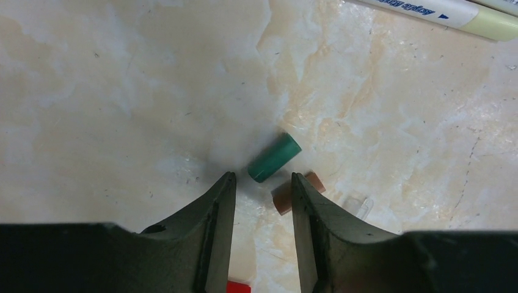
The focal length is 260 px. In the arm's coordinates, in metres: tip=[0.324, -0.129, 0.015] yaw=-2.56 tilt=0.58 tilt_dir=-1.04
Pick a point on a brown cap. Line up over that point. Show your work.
Brown cap: at (281, 193)
Spot straight below the gripper: (263, 180)
Error right in the picture ≈ 0.010 m
Error up in the picture ≈ -0.012 m
Picture right, in the arm's axes = (cos(yaw), sin(yaw)) = (cos(-2.56), sin(-2.56)) = (-0.836, -0.549)
Picture up, in the arm's axes = (-sin(yaw), cos(yaw)) = (0.549, -0.836)
Move = error right · picture right + error up · picture up = 0.010 · (-0.836, -0.549) + (-0.012) · (0.549, -0.836) = (-0.015, 0.005) m
Target = tip + move = (0.324, -0.129) + (-0.015, 0.005) = (0.309, -0.124) m
Distance to move = √((-0.015)² + 0.005²) = 0.016 m
Lined up before the move (within 0.02 m)? 0.016 < 0.02, so yes
